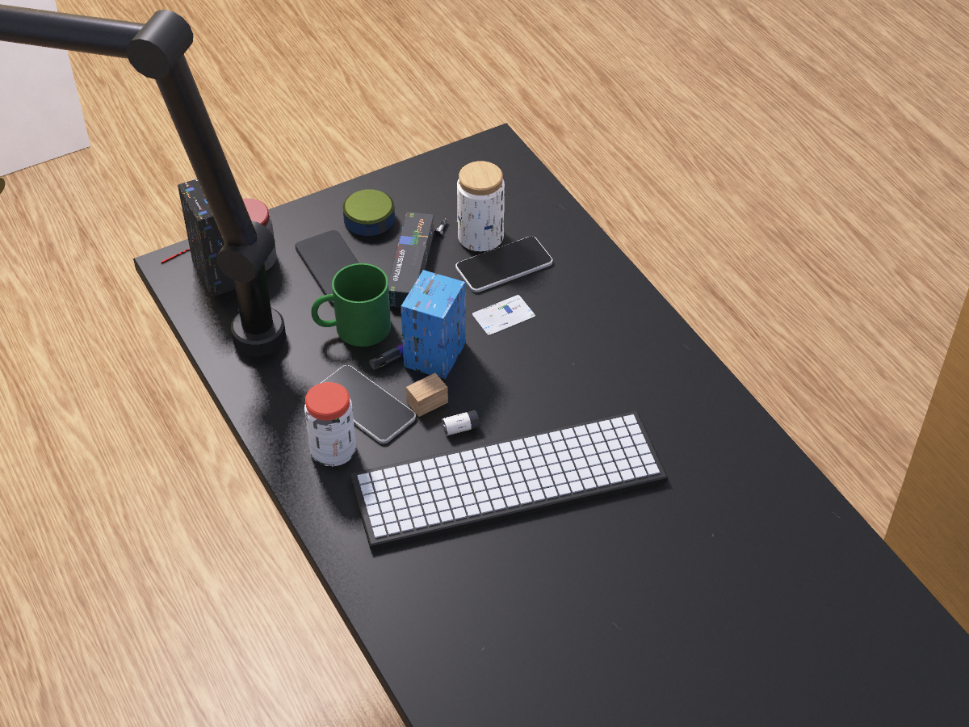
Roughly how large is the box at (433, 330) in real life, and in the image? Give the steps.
True span ≈ 15.3 cm
Endpoints: (433, 273), (433, 373)
Span in pixels = 373 - 273 = 100 px
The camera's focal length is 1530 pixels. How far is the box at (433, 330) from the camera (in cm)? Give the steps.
Depth = focal length · true span / span in pixels = 1530 · 15.3 / 100 = 234.1 cm
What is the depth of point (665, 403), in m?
2.282
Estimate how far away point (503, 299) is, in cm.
242.7
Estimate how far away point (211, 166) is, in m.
2.097
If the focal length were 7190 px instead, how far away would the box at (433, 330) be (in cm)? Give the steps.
Depth = focal length · true span / span in pixels = 7190 · 15.3 / 100 = 1100.1 cm
